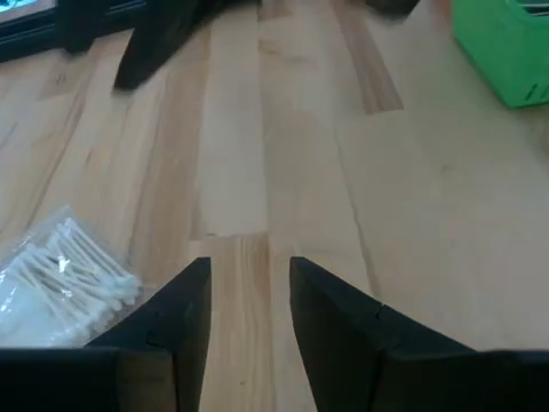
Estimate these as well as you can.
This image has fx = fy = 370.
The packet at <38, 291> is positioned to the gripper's left.
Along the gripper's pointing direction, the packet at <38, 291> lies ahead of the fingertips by 65 mm.
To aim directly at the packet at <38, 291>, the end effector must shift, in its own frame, down.
